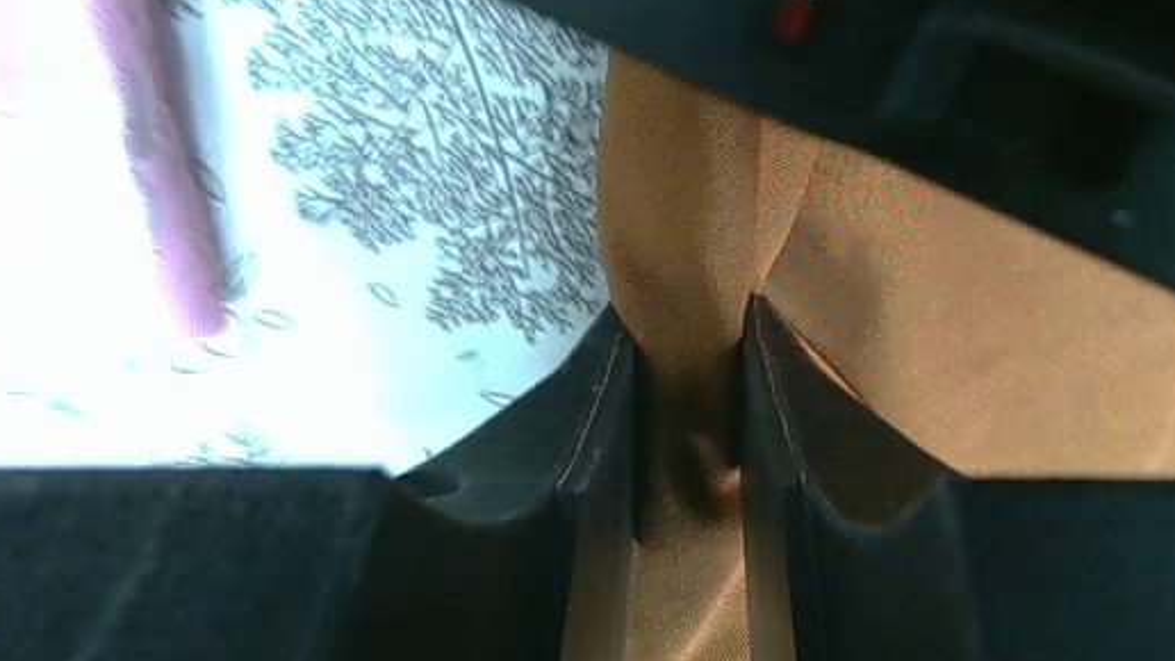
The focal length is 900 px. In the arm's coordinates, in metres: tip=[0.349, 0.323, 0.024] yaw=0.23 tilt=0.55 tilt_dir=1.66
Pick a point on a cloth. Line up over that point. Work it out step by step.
Cloth: at (1014, 356)
Going straight down, the gripper lands at: (691, 317)
Gap right in the image ≈ 0.060 m
Gap up in the image ≈ -0.013 m
Image right, in the arm's axes = (cos(yaw), sin(yaw)) = (cos(0.23), sin(0.23)) = (0.974, 0.228)
Image up, in the arm's axes = (-sin(yaw), cos(yaw)) = (-0.228, 0.974)
Move = gap right × image right + gap up × image up = 0.060 × (0.974, 0.228) + (-0.013) × (-0.228, 0.974) = (0.061, 0.001) m
New position = tip + move = (0.349, 0.323) + (0.061, 0.001) = (0.410, 0.324) m
Length of the move = √(0.061² + 0.001²) = 0.061 m
Already lined up (within 0.02 m)? 0.061 ≥ 0.02, so no
